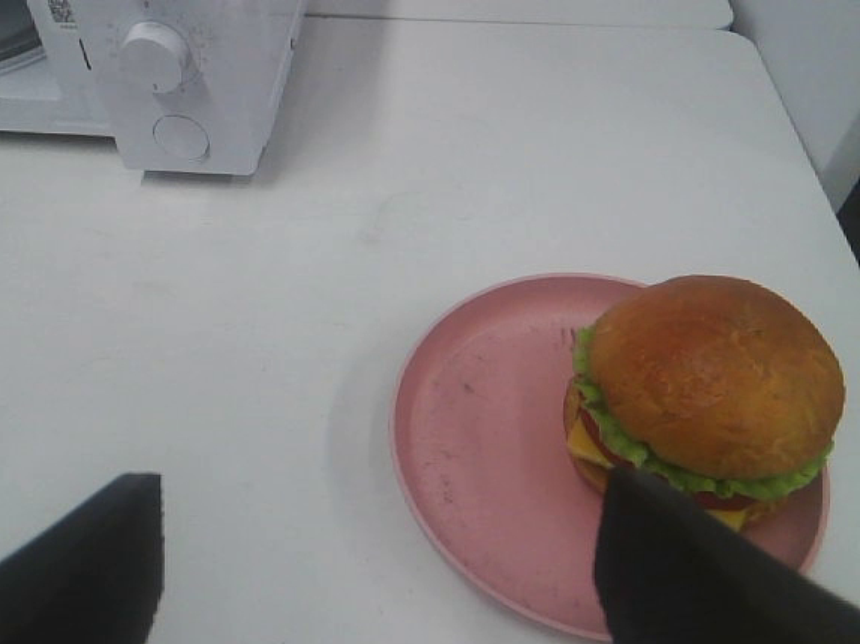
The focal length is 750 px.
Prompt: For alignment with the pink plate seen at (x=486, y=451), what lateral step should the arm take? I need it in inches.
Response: right by 2.4 inches

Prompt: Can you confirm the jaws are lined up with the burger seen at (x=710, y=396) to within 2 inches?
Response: no

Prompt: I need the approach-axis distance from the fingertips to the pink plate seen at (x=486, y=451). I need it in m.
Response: 0.240 metres

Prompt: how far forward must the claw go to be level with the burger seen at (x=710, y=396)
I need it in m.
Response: 0.163 metres

